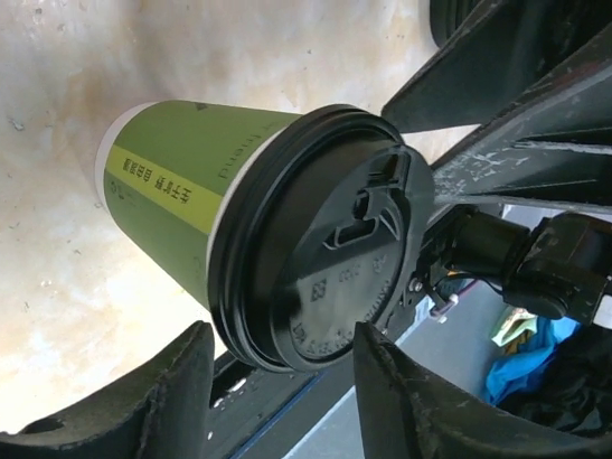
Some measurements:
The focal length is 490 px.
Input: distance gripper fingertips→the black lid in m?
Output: Around 0.038 metres to the black lid.
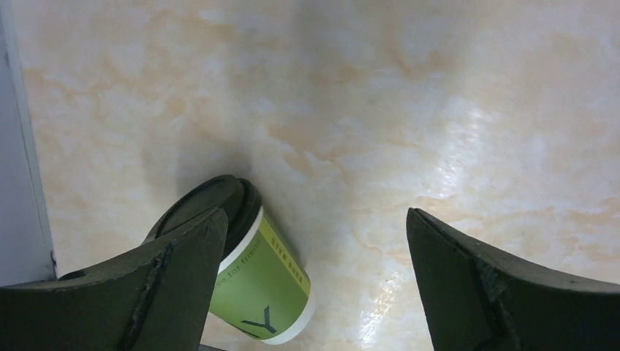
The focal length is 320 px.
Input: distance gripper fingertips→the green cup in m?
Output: Around 0.116 metres to the green cup.
